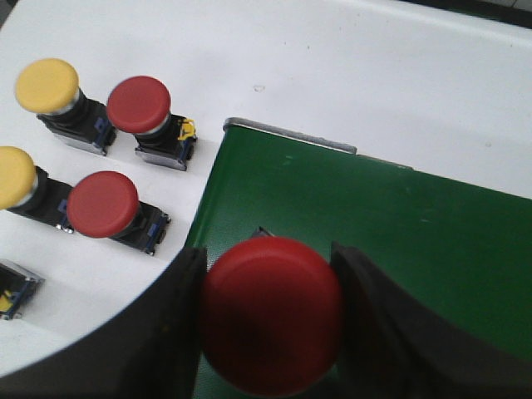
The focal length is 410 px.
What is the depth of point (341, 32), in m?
0.35
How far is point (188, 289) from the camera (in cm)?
9.7
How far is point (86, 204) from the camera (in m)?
0.22
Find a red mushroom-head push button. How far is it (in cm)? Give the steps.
Location: (271, 327)
Edge pixels: (199, 313), (341, 313)
Size in the image = 341 - 199 = 142 px
True size ≈ 3.6 cm
Distance from the camera = focal length × true size / size in the image = 410 × 3.6 / 142 = 10.4 cm
